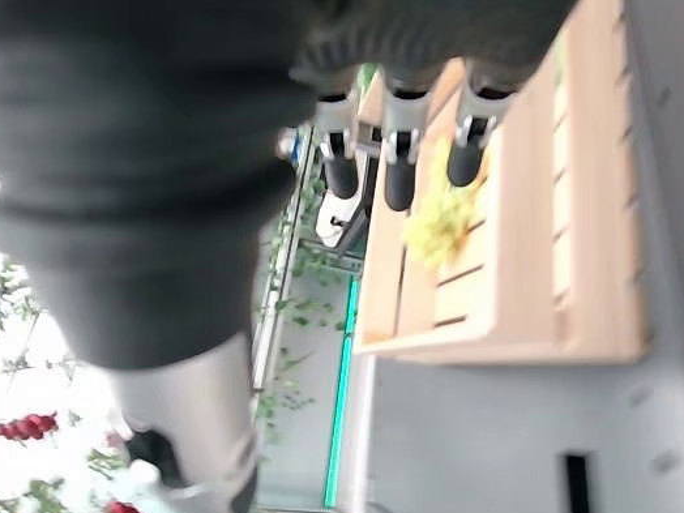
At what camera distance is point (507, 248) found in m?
0.254

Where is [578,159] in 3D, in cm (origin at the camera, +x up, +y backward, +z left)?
(6.4, -28.3, -15.9)

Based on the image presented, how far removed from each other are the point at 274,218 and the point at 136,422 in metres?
0.049

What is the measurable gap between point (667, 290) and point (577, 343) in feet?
0.221

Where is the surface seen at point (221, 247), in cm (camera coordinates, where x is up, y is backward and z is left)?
(0.1, -6.5, 1.9)

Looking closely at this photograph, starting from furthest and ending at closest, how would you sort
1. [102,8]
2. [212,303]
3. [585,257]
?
[585,257] > [212,303] > [102,8]

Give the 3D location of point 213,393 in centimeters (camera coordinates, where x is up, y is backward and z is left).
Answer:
(-2.7, -7.8, 2.5)

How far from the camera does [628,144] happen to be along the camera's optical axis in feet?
1.003

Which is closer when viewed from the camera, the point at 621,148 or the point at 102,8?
the point at 102,8

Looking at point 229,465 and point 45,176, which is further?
point 229,465

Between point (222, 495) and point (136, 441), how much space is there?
28 mm

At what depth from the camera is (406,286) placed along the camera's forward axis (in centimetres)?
52.3

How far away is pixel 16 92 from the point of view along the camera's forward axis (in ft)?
0.156

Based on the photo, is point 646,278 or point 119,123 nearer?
point 119,123

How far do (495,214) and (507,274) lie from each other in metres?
0.039

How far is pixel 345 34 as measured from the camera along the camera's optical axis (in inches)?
2.94

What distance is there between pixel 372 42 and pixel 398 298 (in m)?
0.452

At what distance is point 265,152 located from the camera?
6.5 centimetres

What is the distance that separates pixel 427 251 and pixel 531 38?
451 millimetres

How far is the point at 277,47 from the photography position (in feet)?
0.189

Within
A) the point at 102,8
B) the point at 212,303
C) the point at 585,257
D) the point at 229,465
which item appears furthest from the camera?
the point at 585,257

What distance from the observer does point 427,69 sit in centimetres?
9.9

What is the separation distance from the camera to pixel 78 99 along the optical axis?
0.048 metres
